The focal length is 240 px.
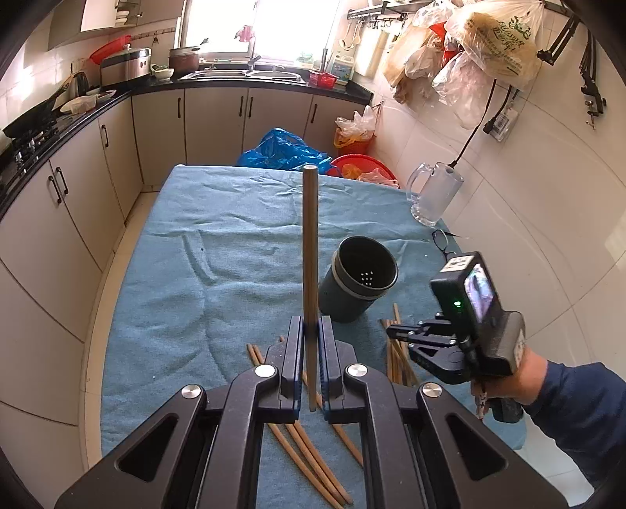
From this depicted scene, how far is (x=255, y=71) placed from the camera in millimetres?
1210

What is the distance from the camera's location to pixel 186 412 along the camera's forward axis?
0.181ft

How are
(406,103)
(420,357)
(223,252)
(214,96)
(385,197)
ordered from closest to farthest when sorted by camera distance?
(420,357) → (223,252) → (385,197) → (406,103) → (214,96)

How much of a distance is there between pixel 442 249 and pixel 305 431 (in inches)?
18.90

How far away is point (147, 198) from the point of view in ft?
4.428

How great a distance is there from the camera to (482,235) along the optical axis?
580 mm

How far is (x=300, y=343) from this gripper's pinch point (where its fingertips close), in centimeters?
3.3

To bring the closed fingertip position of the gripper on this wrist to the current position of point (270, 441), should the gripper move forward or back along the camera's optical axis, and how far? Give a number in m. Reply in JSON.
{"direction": "forward", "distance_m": 0.082}

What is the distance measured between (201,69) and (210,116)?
57.3 cm

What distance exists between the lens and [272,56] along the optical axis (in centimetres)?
128.7

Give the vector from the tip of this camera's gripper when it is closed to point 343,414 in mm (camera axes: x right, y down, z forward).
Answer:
(11, 15, -64)

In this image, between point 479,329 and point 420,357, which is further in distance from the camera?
point 420,357

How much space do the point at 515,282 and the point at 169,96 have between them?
67.64 inches

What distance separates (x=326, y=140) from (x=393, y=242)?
1.150 metres

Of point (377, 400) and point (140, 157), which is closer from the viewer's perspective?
point (377, 400)

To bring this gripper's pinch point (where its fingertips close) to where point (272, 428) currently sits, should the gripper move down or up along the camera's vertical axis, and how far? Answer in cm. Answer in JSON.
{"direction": "down", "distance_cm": 15.3}

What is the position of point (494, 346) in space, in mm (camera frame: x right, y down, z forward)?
(171, 79, 166)

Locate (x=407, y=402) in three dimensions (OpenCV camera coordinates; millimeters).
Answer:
(32, 47, 65)

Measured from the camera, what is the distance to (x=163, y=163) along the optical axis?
1.267m

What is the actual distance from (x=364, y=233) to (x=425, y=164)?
0.237 metres

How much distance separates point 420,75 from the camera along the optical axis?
65.3 centimetres

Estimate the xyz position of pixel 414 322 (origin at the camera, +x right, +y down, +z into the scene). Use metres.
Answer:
(0.172, 0.102, 0.365)

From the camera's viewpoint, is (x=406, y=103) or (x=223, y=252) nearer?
(x=223, y=252)

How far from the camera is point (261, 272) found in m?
0.357

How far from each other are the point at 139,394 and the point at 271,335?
0.636 feet

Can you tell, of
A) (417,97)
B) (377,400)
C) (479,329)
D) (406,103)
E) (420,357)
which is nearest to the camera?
(377,400)

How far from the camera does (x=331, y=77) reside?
1.136 m
